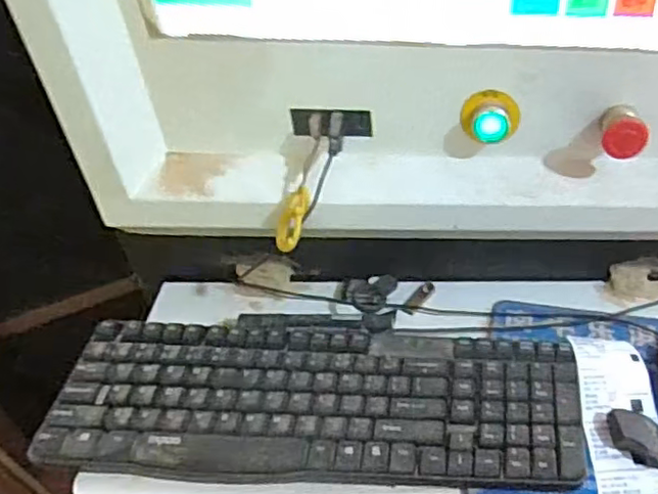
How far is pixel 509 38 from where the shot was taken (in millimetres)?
448

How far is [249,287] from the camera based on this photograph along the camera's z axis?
63.6cm

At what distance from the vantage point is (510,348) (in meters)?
0.508

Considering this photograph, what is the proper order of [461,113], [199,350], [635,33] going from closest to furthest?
[635,33] → [461,113] → [199,350]

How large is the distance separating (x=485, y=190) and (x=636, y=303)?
0.199 metres

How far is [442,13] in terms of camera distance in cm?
44.8

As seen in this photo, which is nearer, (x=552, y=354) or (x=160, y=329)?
(x=552, y=354)

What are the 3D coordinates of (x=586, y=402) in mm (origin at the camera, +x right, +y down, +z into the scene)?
(209, 127, 480)

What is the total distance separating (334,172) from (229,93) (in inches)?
3.73

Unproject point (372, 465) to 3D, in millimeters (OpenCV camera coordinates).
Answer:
(33, 158, 459)

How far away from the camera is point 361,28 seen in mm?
465

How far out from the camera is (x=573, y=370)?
0.487 metres

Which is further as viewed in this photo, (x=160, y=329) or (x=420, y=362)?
(x=160, y=329)

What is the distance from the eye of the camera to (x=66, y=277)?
66.61 inches

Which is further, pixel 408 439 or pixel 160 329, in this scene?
pixel 160 329

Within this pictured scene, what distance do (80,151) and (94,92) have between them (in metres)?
0.051

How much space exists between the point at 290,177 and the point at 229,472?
225 mm

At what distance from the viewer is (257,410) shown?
0.502m

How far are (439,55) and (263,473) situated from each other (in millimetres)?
330

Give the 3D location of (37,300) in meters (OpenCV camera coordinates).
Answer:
(-0.637, 0.126, 1.668)

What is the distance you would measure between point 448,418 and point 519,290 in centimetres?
17.5

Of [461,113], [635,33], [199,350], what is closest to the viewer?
[635,33]

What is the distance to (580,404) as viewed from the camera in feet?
1.569
